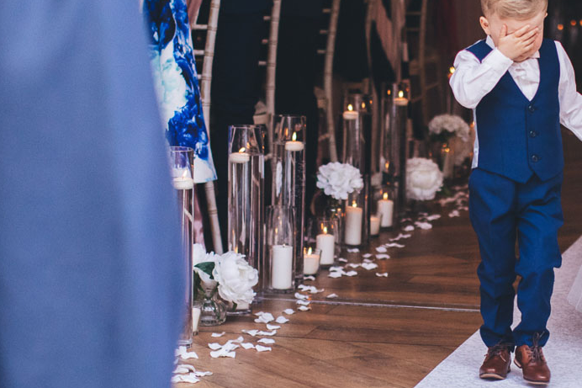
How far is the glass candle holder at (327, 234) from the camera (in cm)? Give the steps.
Endpoints: (330, 207), (324, 268)
Real size ≈ 21.5 cm
Size in the image = sqrt((330 - 324)^2 + (268 - 207)^2) = 61 px
Focal length ≈ 1490 px
Distance from the camera = focal length * real size / size in the image = 1490 * 21.5 / 61 = 525.2 cm
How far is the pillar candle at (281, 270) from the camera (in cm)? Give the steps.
Endpoints: (282, 243), (281, 292)
Real size ≈ 15.5 cm
Size in the image = sqrt((282 - 281)^2 + (292 - 243)^2) = 49 px
Distance from the camera = focal length * real size / size in the image = 1490 * 15.5 / 49 = 471.3 cm
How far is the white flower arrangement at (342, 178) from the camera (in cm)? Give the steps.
Endpoints: (316, 182), (363, 182)
Real size ≈ 17.2 cm
Size in the image = 363 - 316 = 47 px
Distance from the camera = focal length * real size / size in the image = 1490 * 17.2 / 47 = 545.3 cm
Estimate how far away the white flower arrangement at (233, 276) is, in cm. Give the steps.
Endpoints: (240, 253), (240, 307)
Real size ≈ 15.5 cm
Size in the image = 307 - 253 = 54 px
Distance from the camera = focal length * real size / size in the image = 1490 * 15.5 / 54 = 427.7 cm
